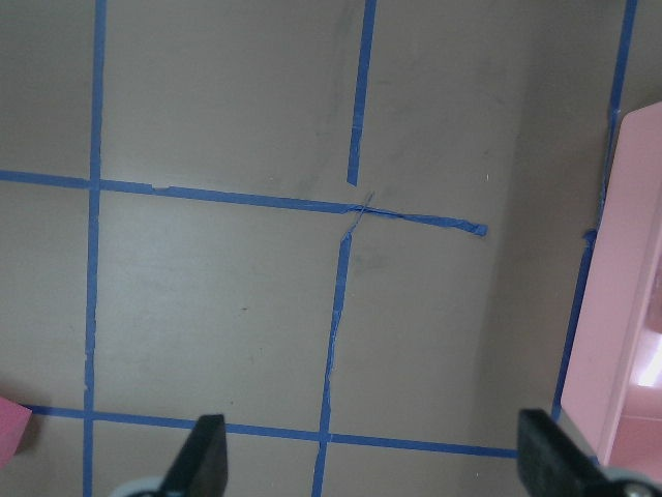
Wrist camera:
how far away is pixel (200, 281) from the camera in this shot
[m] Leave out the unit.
0.481

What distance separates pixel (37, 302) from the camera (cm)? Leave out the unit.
48.5

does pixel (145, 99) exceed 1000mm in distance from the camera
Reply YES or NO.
NO

